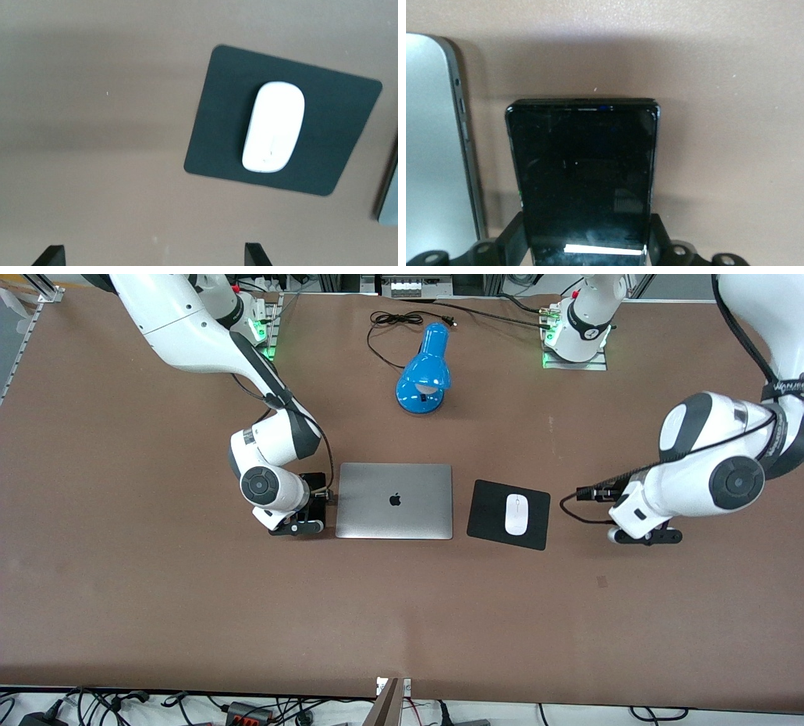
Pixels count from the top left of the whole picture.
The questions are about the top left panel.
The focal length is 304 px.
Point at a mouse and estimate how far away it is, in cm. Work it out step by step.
Location: (273, 126)
Endpoints: (263, 172), (285, 82)
Size in the image = √((285 - 263)² + (172 - 82)²) = 93 px
Physical size ≈ 11.2 cm
Distance from the camera = focal length × physical size / size in the image = 304 × 11.2 / 93 = 36.6 cm
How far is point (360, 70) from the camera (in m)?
0.343
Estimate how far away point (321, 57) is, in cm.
33.6
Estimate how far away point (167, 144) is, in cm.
37.0
